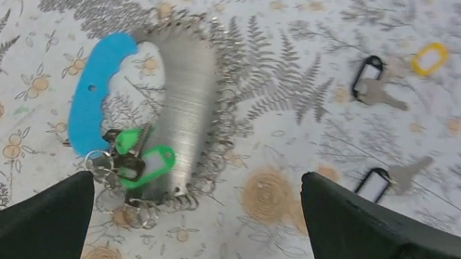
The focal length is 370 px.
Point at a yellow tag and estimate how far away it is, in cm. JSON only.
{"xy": [433, 55], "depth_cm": 36.1}
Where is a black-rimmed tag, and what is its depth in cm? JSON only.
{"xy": [375, 183], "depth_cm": 31.6}
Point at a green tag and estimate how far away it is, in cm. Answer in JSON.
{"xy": [159, 159], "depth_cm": 29.4}
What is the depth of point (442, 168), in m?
0.331
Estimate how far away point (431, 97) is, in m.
0.349
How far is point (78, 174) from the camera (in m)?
0.137
